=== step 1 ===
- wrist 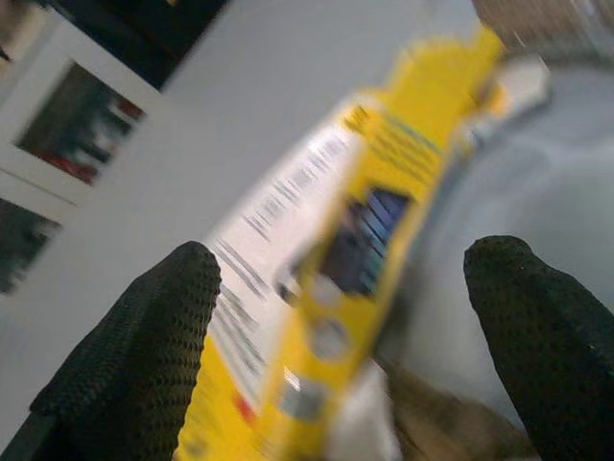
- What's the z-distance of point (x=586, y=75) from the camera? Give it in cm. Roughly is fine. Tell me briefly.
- About 14 centimetres.
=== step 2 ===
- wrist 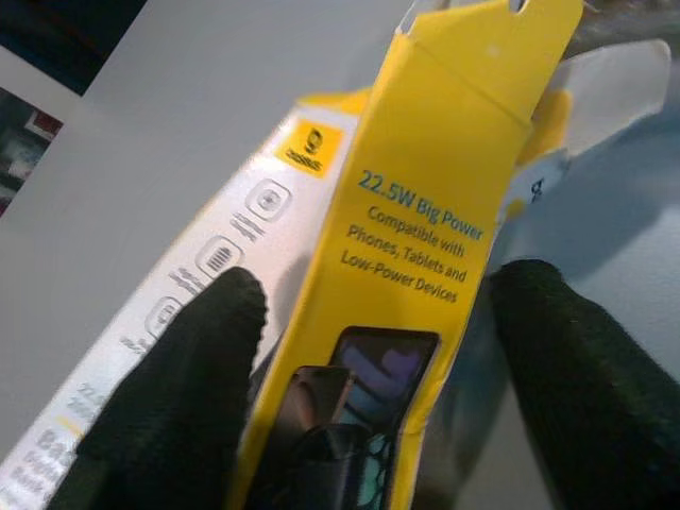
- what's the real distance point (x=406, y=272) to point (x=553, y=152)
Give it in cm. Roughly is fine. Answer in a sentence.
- I get 4 centimetres.
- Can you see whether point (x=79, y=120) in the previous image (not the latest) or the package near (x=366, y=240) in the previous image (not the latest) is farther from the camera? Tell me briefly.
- Probably point (x=79, y=120) in the previous image (not the latest).
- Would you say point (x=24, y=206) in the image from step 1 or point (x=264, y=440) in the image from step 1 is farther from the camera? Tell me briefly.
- point (x=24, y=206) in the image from step 1
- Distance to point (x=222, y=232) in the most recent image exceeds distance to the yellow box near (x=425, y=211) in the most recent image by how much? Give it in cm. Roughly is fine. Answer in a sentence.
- It's 5 centimetres deeper.
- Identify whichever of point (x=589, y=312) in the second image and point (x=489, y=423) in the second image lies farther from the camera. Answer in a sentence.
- Point (x=489, y=423) in the second image sits farther back.
